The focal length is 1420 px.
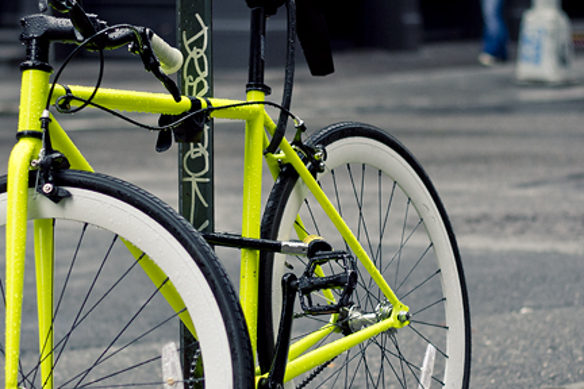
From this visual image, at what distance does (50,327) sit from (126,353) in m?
2.75

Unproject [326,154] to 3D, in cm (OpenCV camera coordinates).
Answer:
(8, -9, 322)

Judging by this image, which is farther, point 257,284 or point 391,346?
point 391,346

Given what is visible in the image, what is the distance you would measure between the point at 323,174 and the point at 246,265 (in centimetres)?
37

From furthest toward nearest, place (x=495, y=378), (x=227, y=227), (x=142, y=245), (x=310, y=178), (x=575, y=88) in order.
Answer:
(x=575, y=88) > (x=227, y=227) > (x=495, y=378) > (x=310, y=178) > (x=142, y=245)

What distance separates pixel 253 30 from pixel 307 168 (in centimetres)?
33

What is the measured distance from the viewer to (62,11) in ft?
8.95

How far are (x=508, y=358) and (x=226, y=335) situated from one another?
2.87 meters

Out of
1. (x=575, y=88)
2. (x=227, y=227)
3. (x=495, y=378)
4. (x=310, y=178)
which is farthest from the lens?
(x=575, y=88)

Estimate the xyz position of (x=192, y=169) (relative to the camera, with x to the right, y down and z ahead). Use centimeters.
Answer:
(-23, -6, 328)

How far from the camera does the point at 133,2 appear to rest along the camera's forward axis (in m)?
20.4

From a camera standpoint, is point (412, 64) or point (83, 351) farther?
point (412, 64)

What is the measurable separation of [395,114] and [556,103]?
1.90 m

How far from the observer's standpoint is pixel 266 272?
9.73 feet

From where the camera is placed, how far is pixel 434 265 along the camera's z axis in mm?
3783

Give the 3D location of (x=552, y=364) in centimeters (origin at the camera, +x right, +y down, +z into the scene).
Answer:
(93, 61, 510)

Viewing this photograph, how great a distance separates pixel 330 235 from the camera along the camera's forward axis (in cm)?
347

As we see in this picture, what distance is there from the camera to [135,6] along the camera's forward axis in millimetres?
20415

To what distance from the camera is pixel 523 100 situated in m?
15.9

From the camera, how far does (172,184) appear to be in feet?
32.9

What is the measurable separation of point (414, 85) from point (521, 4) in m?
6.65

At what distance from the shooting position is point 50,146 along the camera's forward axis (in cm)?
264

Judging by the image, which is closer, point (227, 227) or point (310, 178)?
point (310, 178)
